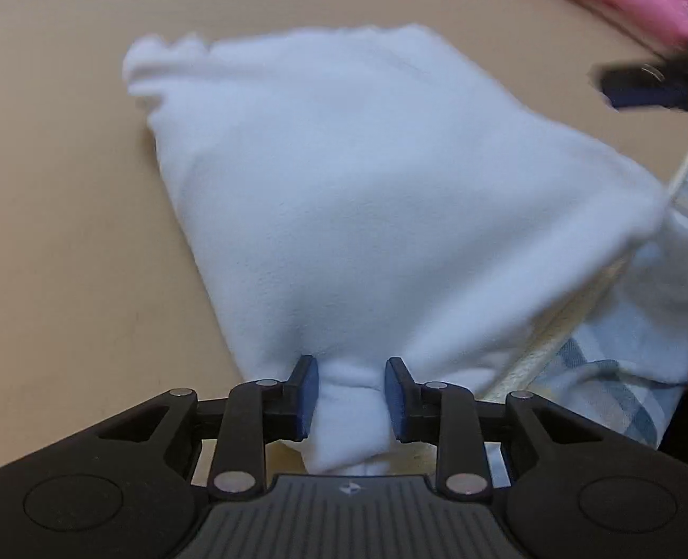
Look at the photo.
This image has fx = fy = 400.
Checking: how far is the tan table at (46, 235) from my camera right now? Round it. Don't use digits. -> nineteen centimetres
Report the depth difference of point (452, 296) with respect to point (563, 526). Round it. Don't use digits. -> ten centimetres
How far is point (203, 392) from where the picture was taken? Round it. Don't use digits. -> fifteen centimetres
